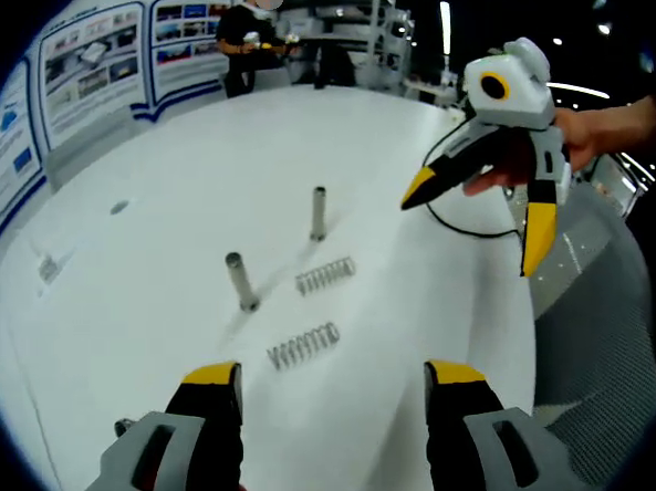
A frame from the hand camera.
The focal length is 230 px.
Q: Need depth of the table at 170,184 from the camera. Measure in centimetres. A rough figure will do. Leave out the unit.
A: 32
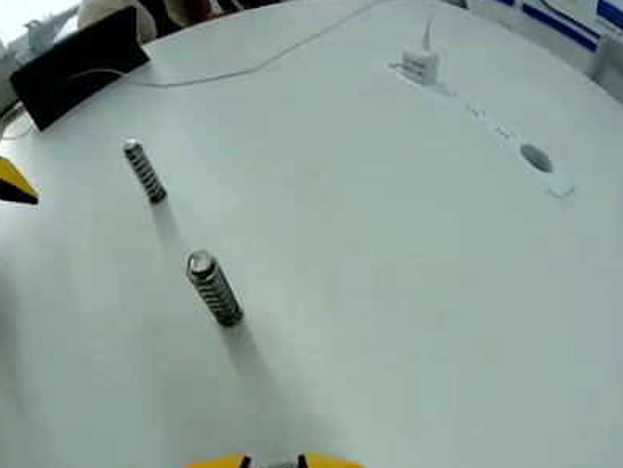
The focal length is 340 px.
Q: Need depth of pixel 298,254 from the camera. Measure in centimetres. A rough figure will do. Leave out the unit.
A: 21
